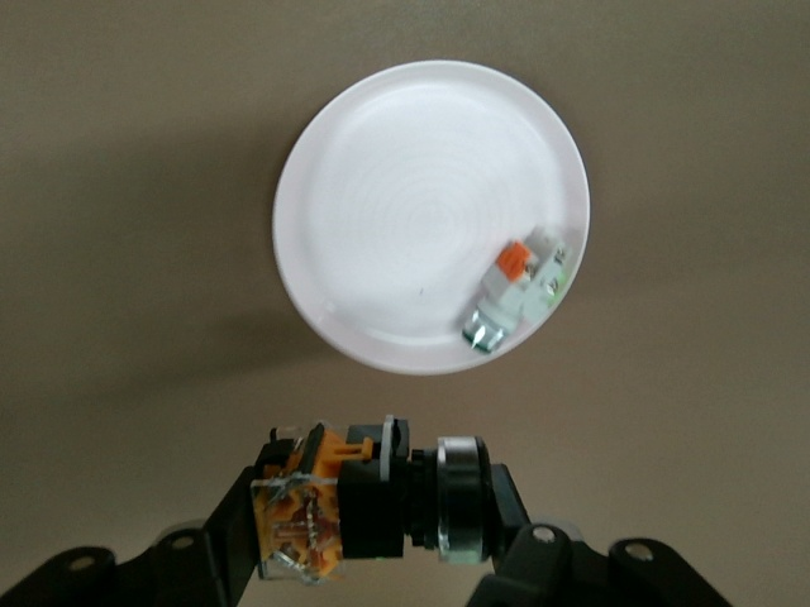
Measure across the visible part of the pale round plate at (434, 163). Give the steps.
True span ≈ 18.2 cm
Opposite edges: (274, 217), (587, 217)
Span in the image = 587 − 274 = 313 px
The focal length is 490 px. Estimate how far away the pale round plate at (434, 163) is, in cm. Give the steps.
Depth = focal length × true span ÷ span in the image = 490 × 18.2 ÷ 313 = 28.5 cm
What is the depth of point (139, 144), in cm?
26.5
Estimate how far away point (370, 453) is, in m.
0.138
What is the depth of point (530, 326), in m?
0.309
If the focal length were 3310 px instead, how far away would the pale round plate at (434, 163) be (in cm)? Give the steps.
Depth = focal length × true span ÷ span in the image = 3310 × 18.2 ÷ 313 = 192.5 cm
